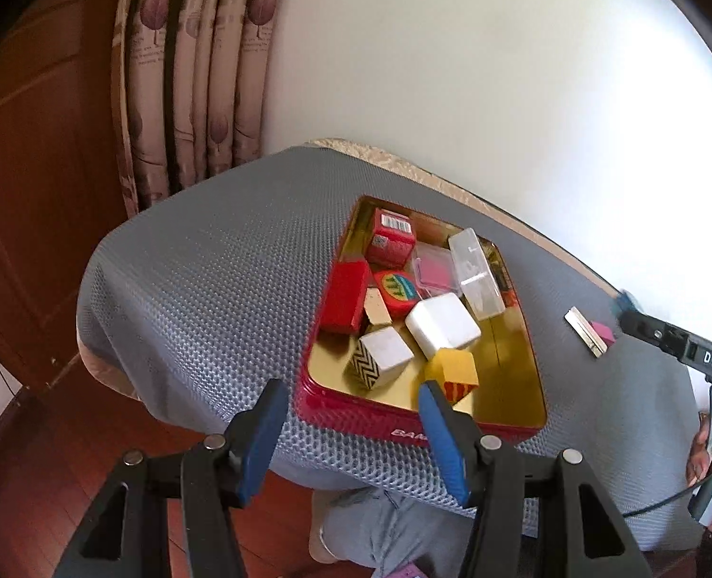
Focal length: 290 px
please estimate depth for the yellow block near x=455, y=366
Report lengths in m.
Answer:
It's roughly 0.211 m from the lens.
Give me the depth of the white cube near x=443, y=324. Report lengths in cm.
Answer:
Approximately 23.6 cm.
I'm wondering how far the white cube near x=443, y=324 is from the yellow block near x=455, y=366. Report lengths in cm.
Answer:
Roughly 3.9 cm in a straight line.
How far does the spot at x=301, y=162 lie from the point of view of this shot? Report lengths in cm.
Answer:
That's 49.4 cm.
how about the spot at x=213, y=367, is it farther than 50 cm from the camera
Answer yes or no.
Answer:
no
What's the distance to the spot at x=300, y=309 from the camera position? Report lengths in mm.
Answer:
The depth is 259 mm.
